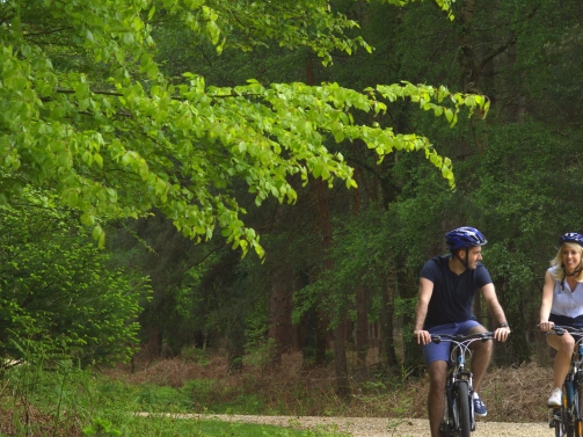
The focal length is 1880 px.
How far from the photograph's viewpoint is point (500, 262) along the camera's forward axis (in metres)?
34.4

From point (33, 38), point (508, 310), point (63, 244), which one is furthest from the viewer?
point (508, 310)

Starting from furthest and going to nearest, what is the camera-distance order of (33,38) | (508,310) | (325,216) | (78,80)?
(325,216) → (508,310) → (33,38) → (78,80)

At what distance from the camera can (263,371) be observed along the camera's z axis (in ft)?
193

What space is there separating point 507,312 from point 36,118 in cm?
2945

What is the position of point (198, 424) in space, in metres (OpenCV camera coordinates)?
(-0.85, 1.89, 17.20)

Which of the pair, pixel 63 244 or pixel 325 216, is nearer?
pixel 63 244

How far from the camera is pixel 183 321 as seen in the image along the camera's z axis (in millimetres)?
68745

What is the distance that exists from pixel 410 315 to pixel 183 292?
888 inches

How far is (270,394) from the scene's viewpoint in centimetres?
5142

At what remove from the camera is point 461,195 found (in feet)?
119

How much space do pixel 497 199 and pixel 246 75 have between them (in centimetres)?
970

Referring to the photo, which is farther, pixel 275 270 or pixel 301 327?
pixel 301 327

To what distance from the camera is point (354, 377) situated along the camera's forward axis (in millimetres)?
51078

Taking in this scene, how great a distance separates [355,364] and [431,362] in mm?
47291

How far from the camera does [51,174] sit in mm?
10714

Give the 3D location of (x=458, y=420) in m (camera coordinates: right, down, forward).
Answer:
(1.25, 1.51, 14.05)

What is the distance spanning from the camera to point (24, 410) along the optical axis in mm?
15168

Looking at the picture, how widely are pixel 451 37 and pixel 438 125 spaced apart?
461 centimetres

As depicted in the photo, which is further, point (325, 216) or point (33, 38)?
point (325, 216)

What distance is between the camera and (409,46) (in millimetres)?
41939

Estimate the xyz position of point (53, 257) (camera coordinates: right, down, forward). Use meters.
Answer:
(-3.76, 0.62, 29.69)

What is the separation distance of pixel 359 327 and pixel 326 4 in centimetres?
4055
